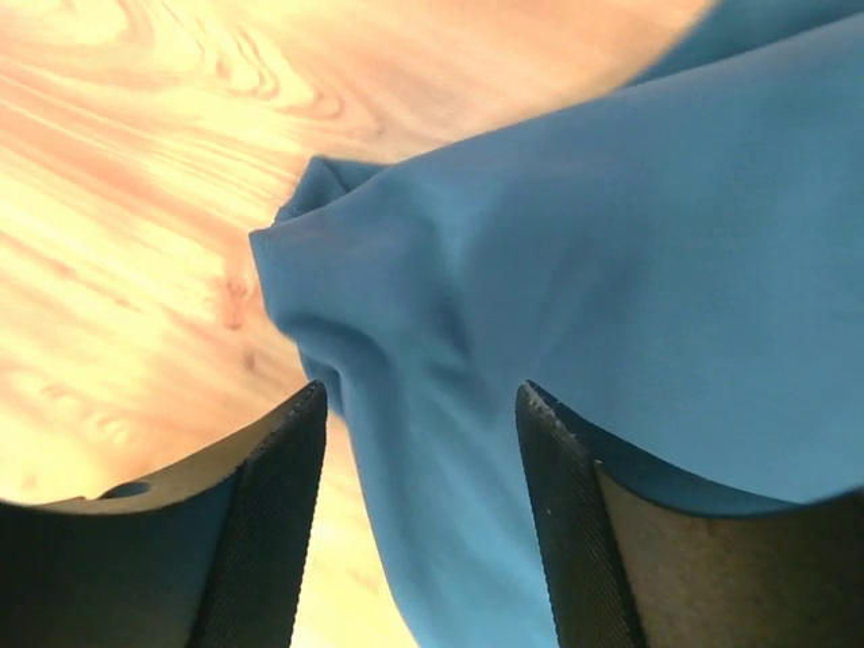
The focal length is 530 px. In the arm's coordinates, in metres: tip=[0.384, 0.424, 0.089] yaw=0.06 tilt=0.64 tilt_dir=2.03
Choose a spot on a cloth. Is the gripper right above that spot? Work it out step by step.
Cloth: at (643, 250)
Where the gripper would land: (457, 344)
Gap right in the picture ≈ 0.061 m
Gap up in the picture ≈ 0.034 m
Picture right, in the arm's axes = (cos(yaw), sin(yaw)) = (cos(0.06), sin(0.06)) = (0.998, 0.060)
Picture up, in the arm's axes = (-sin(yaw), cos(yaw)) = (-0.060, 0.998)
Move = gap right * picture right + gap up * picture up = 0.061 * (0.998, 0.060) + 0.034 * (-0.060, 0.998) = (0.059, 0.038) m
Target = tip + move = (0.384, 0.424) + (0.059, 0.038) = (0.443, 0.462) m
Distance to move = sqrt(0.059^2 + 0.038^2) = 0.070 m
Lined up (within 0.02 m)? 0.070 >= 0.02, so no
